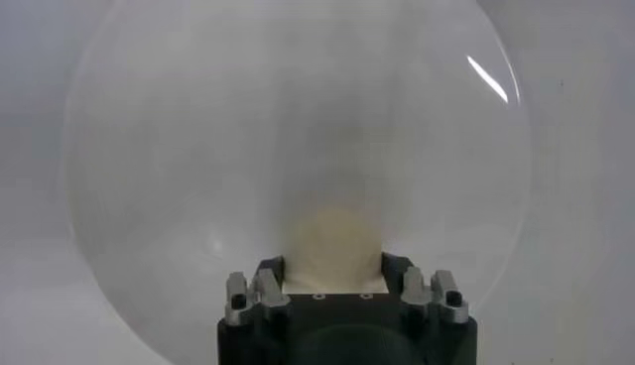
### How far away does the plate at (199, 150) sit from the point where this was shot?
22 cm.

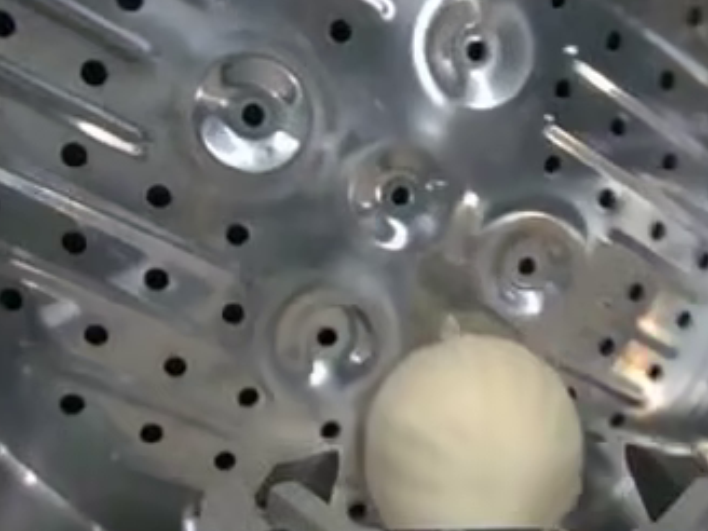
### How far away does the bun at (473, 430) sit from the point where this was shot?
22 cm.

